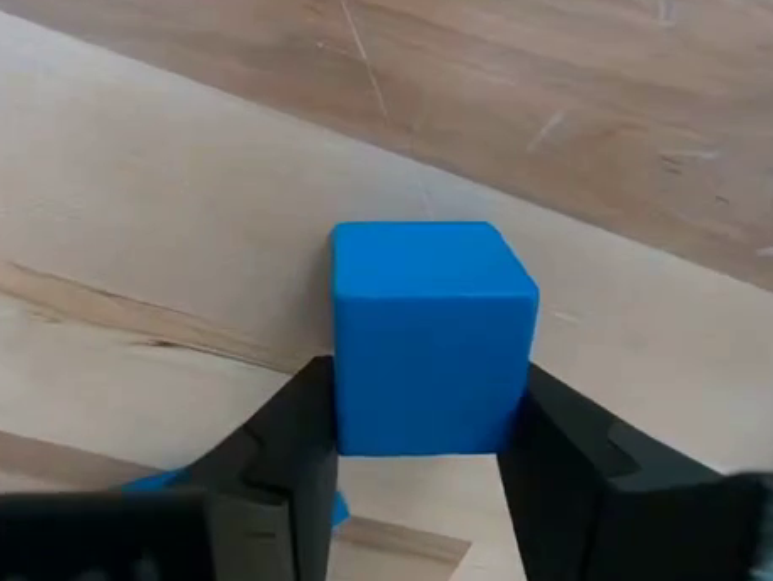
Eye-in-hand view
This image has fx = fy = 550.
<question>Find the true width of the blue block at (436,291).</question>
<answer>28mm</answer>
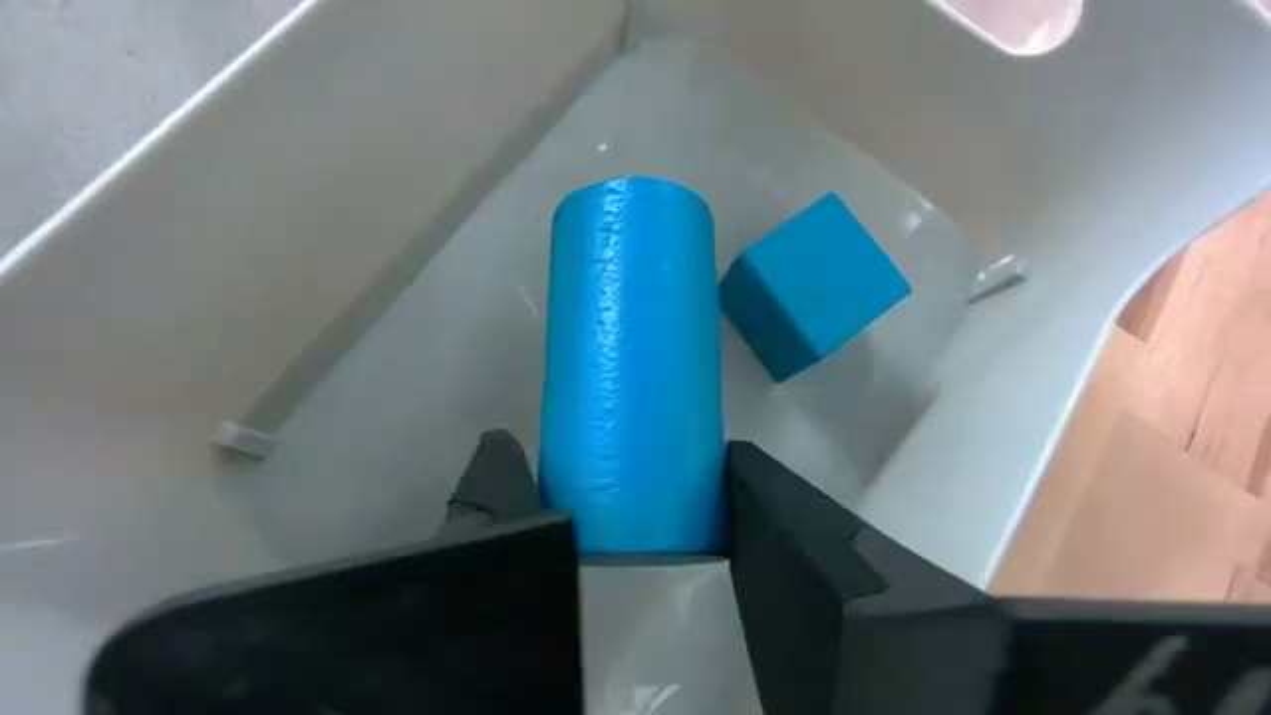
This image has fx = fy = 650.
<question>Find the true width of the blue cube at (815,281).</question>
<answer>37mm</answer>
